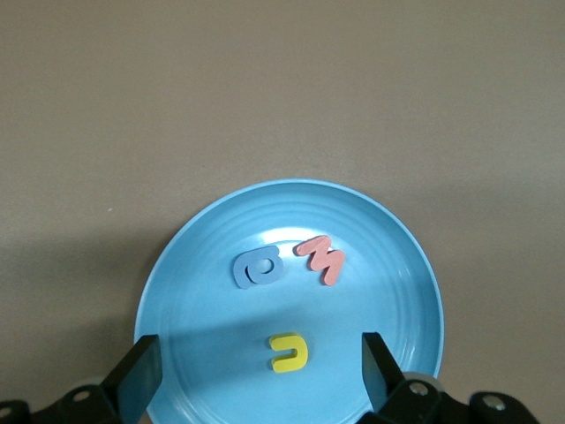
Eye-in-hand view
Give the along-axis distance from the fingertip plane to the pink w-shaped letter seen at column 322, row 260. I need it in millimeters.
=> 72 millimeters
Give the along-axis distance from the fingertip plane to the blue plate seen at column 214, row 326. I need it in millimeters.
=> 56 millimeters
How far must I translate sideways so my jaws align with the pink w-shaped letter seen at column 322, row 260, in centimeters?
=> Right by 3.7 centimeters
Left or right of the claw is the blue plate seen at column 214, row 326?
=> Left
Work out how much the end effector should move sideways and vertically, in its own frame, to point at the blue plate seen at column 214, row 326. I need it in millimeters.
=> Left by 34 millimeters, then down by 20 millimeters
